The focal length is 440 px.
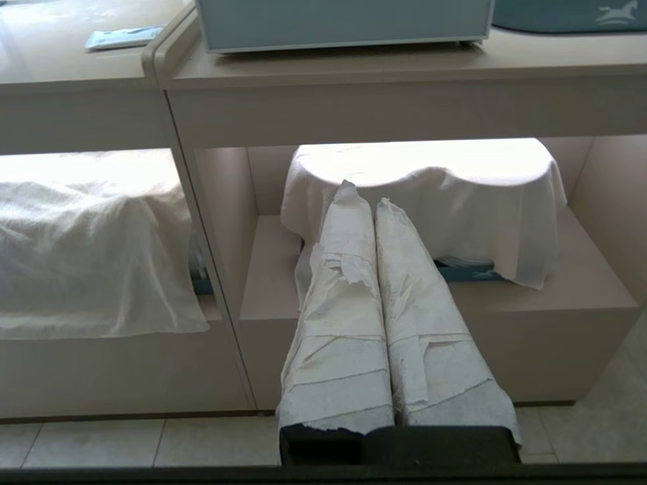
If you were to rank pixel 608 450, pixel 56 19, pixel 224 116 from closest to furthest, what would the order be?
pixel 224 116 < pixel 56 19 < pixel 608 450

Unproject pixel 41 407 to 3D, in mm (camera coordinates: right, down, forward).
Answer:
(-708, 416, 1108)

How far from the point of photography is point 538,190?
2.642ft

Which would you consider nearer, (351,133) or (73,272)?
(351,133)

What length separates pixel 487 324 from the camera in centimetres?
90.8

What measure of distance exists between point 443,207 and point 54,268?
0.781 metres

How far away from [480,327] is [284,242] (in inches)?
18.79

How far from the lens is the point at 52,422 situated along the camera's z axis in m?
1.165

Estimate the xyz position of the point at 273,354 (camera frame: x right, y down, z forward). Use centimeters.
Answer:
(-10.8, 24.6, 96.7)

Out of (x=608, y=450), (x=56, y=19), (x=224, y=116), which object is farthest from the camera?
(x=608, y=450)

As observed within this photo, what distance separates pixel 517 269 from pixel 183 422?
0.909 m

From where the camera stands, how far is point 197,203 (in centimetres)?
70.1

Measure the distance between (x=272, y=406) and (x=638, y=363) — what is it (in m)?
1.065

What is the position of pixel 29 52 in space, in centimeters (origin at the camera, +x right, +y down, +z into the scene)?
(-43.8, -28.4, 65.9)

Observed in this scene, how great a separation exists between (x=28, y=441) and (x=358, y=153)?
3.643 ft

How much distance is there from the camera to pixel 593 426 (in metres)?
1.103

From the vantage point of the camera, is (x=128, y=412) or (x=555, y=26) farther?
(x=128, y=412)

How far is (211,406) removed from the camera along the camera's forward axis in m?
1.110

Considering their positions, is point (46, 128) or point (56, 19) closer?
point (46, 128)

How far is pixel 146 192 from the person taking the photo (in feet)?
2.788

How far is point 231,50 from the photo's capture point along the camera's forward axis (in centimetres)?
57.6

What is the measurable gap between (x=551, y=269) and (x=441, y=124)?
1.627 ft

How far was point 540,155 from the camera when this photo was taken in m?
0.838
